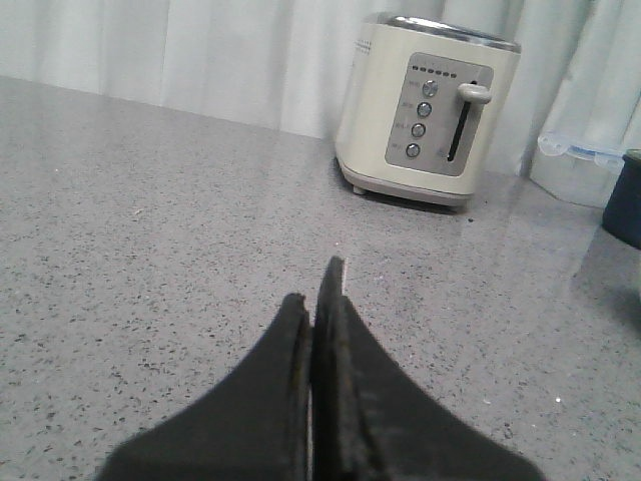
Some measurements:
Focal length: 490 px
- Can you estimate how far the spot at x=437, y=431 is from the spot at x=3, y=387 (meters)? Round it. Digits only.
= 0.21
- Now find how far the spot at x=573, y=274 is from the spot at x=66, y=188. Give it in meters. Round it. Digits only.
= 0.44
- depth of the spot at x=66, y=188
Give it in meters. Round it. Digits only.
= 0.40
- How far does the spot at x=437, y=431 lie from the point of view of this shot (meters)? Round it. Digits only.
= 0.06
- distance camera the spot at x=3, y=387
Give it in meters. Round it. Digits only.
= 0.20
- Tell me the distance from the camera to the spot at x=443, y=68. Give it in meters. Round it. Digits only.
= 0.46
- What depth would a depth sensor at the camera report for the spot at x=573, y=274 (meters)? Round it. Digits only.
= 0.44
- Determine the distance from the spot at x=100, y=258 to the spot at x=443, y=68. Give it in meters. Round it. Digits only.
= 0.34
